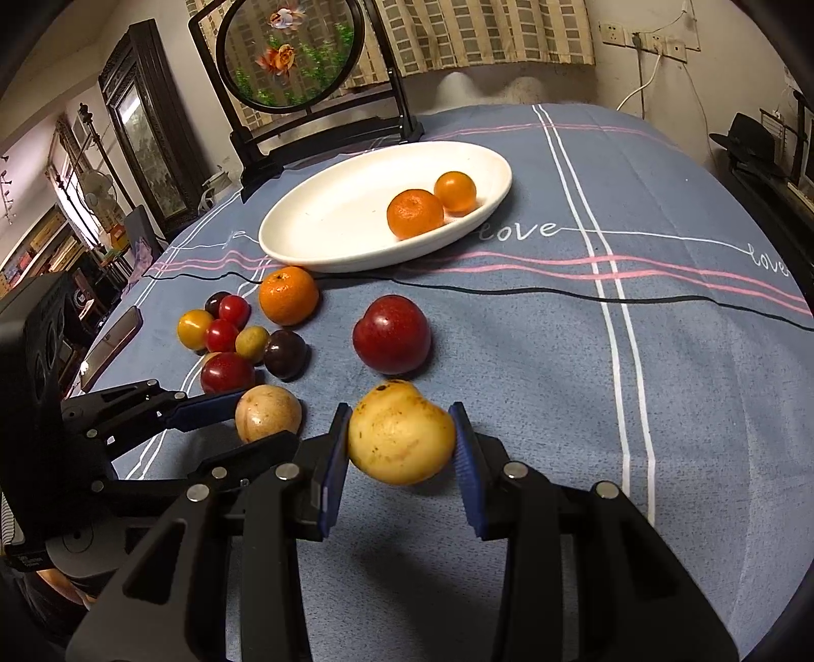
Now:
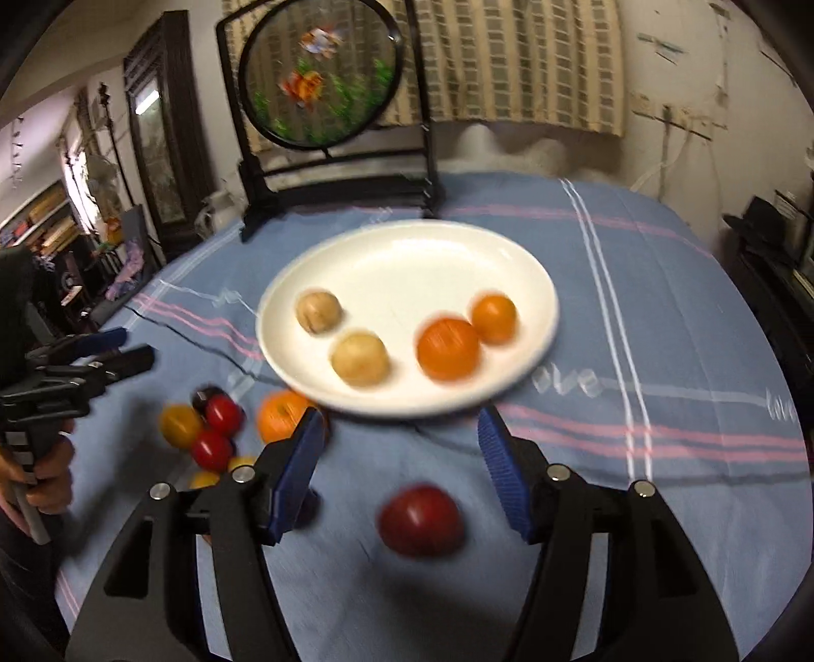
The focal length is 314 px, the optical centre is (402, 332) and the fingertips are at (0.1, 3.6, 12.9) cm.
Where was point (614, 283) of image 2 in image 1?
[574, 165]
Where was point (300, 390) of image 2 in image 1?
[293, 261]
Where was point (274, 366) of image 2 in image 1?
[272, 253]
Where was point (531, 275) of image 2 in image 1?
[487, 160]
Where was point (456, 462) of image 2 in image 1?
[427, 296]
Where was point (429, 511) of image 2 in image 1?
[396, 316]
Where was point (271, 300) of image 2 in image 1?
[269, 218]
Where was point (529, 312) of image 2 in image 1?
[488, 186]
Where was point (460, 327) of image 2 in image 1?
[422, 195]
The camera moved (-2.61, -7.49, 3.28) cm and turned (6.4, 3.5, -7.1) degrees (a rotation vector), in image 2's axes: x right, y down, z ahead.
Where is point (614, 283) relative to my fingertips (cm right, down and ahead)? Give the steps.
Same point in image 1: (574, 165)
Lens distortion: too large to triangulate
Depth ≈ 25.9 cm
Right of the camera ≈ 21.2 cm
Down from the camera ≈ -4.9 cm
From the fingertips = (right, down, depth) − fingertips = (21.2, -4.9, 25.9) − (0.1, 3.6, 12.9) = (21.1, -8.5, 13.0) cm
If I closed now, would that point be between the fingertips? no
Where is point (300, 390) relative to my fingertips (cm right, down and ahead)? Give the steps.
Same point in image 1: (293, 261)
Lens distortion: too large to triangulate
Depth ≈ 18.5 cm
Right of the camera ≈ -6.3 cm
Down from the camera ≈ 3.6 cm
From the fingertips = (right, down, depth) − fingertips = (-6.3, 3.6, 18.5) − (0.1, 3.6, 12.9) = (-6.4, 0.0, 5.6) cm
If I closed now, would that point be between the fingertips? no
